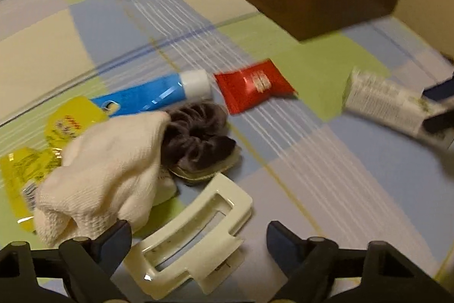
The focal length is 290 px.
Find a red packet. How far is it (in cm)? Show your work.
Location: (248, 87)
Endpoints: (248, 66), (261, 102)
Apparent size = √((261 − 248)² + (102 − 66)²) = 38 px
Physical size ≈ 3.4 cm
Distance from the camera = focal length × physical size / apparent size = 290 × 3.4 / 38 = 25.9 cm
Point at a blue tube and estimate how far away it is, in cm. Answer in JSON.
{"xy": [157, 93], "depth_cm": 23.2}
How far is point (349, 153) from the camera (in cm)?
22.3
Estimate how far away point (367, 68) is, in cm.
28.3
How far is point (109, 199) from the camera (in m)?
0.150
